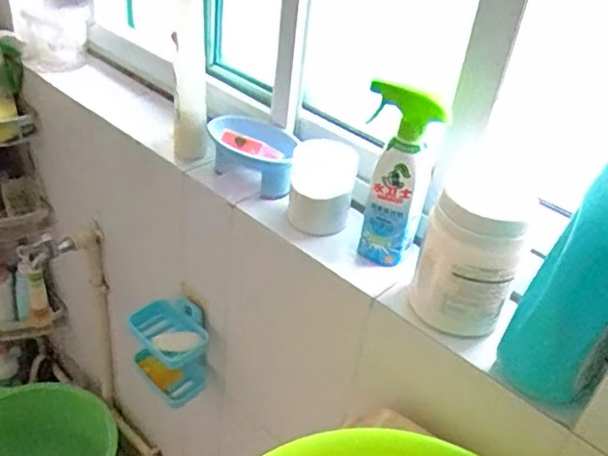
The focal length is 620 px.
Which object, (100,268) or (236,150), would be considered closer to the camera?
(236,150)

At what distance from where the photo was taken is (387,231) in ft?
2.475

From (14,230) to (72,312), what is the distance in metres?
0.213

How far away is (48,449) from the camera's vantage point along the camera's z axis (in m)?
1.371

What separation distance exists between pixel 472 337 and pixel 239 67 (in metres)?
0.653

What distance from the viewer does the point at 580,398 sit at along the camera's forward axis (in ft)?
1.988

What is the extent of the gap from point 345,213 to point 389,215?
10.4 cm

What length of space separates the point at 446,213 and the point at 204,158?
0.426 m

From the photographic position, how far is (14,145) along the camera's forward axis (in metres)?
1.189

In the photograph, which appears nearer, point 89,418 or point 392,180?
point 392,180

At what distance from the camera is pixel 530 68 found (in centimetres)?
67.9

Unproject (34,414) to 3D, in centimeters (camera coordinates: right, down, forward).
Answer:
(-60.0, 41.6, 138.8)

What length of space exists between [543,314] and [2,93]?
104.6 centimetres

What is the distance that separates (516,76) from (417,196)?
17.0 centimetres

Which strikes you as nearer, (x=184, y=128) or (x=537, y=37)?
(x=537, y=37)

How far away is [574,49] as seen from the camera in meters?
0.678

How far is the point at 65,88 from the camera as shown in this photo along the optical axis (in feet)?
3.888

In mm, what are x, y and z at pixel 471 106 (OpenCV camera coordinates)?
(193, -140, 719)

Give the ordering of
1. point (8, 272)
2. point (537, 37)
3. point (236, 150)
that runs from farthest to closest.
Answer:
point (8, 272) → point (236, 150) → point (537, 37)

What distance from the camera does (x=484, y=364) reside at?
690 millimetres

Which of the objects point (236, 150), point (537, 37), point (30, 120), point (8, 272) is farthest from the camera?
point (8, 272)

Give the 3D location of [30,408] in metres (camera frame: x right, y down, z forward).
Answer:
(-0.609, 0.403, 1.388)

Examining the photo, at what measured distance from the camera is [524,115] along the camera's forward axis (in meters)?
0.708
